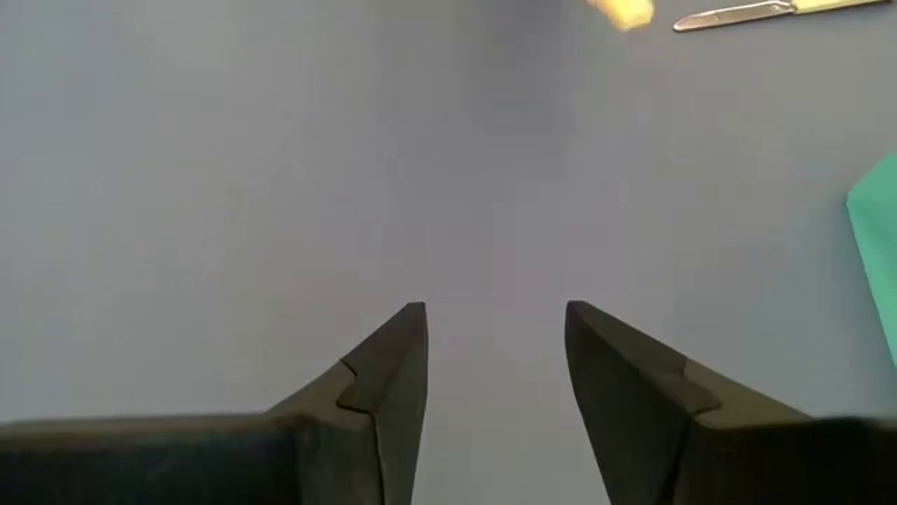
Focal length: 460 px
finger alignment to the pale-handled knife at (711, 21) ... 18.5 centimetres right, 9.7 centimetres up
